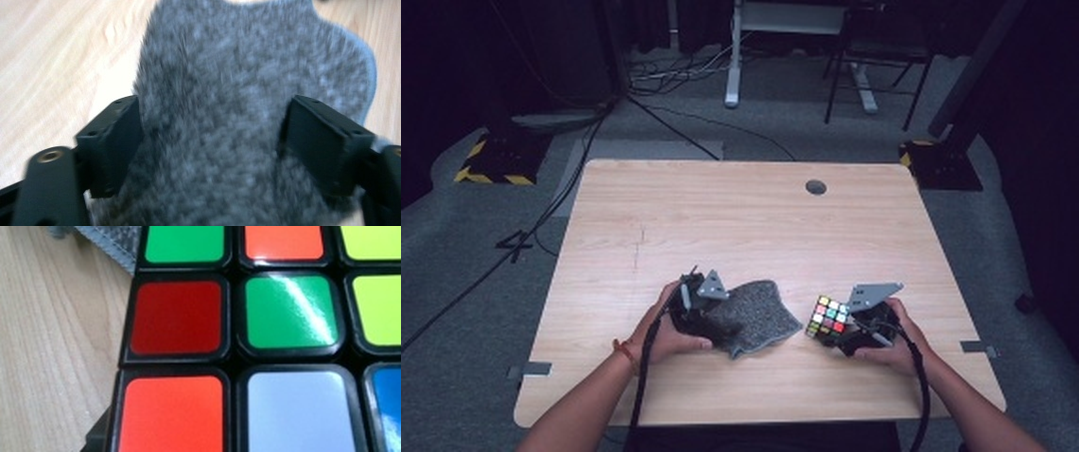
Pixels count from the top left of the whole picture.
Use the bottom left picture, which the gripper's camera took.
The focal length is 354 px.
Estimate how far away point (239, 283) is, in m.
0.073
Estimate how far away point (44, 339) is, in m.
0.123
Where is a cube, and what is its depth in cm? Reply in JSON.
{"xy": [294, 337], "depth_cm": 6.7}
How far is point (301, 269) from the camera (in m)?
0.075
